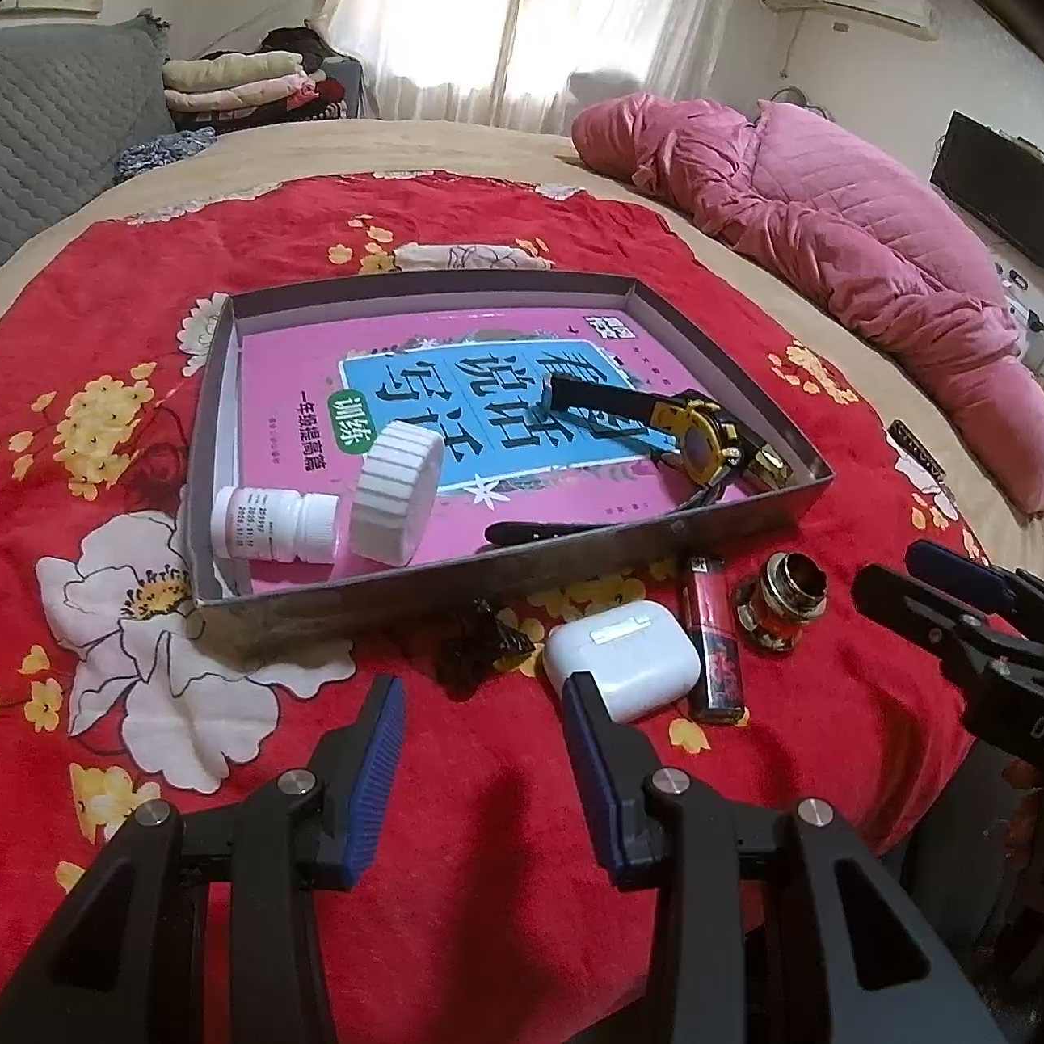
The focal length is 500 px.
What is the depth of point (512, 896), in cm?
12.4
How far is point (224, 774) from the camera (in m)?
0.13
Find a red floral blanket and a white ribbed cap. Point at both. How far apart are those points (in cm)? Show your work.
Red floral blanket: pixel (73, 666), depth ≈ 13.7 cm
White ribbed cap: pixel (396, 491), depth ≈ 15.2 cm
Gap across the image ≈ 14.4 cm
Depth gap = 15.2 - 13.7 = 1.5 cm
Total distance = sqrt(gap across the image^2 + depth gap^2) = sqrt(14.4^2 + 1.5^2) = 14.5 cm
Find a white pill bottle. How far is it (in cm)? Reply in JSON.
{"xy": [252, 524], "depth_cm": 15.9}
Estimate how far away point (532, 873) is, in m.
0.13
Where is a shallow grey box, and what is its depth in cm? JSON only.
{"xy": [248, 622], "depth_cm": 14.5}
